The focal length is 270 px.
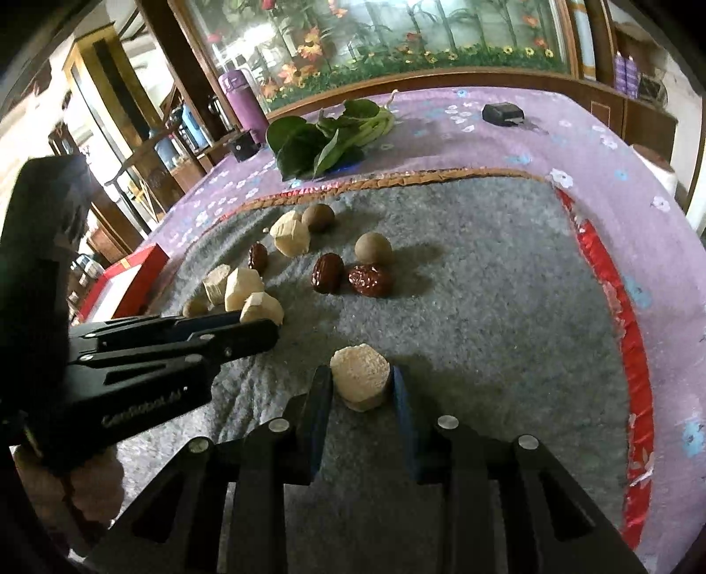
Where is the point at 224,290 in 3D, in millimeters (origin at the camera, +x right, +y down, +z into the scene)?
(-106, -10, 194)

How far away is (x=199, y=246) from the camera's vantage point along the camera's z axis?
10.40 inches

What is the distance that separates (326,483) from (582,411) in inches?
4.63

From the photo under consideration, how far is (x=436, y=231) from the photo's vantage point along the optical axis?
0.173 meters

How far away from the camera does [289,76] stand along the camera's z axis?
3.212ft

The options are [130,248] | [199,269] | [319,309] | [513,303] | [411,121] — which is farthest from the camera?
[130,248]

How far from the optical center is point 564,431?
0.262 feet

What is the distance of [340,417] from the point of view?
12.0 cm

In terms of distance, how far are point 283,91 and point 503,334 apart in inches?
60.51

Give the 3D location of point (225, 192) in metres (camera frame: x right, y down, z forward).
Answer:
(-0.234, -0.191, 0.400)

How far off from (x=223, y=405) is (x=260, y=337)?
0.049 m

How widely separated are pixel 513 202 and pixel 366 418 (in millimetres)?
171

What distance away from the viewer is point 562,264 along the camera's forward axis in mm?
125

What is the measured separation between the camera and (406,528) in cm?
8.0

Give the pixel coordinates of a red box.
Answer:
(123, 282)

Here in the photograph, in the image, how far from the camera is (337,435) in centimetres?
11.5

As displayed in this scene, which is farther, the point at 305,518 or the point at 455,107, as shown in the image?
the point at 455,107

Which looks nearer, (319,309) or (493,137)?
(319,309)
